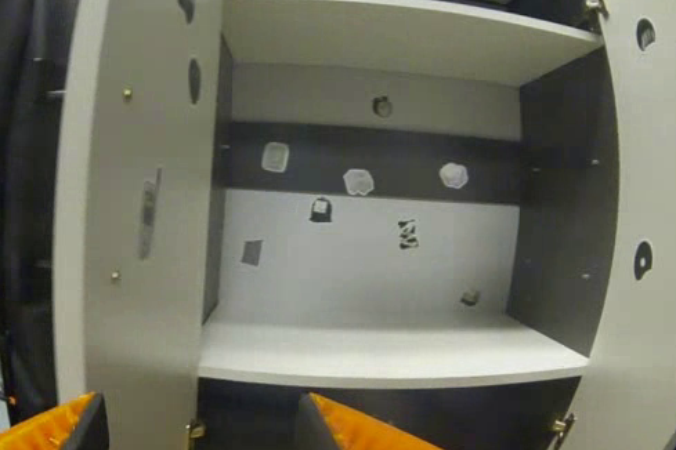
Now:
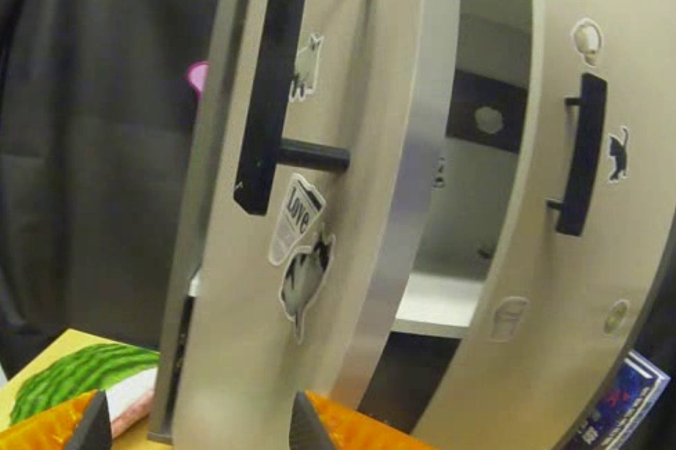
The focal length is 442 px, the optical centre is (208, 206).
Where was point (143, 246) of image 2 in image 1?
hidden
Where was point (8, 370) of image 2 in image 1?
hidden
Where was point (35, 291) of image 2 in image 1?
[52, 373]
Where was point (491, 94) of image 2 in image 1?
[456, 150]
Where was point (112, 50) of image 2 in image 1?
hidden
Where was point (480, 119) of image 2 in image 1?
[448, 176]
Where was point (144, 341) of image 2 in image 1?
hidden
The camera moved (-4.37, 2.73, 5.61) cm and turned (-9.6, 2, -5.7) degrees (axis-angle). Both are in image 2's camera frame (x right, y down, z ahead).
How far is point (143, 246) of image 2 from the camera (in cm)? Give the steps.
Match in image 1: hidden, so can't triangulate
Depth ~ 73.7 cm
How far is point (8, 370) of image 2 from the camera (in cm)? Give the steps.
Match in image 1: hidden, so can't triangulate
Depth ~ 74.8 cm
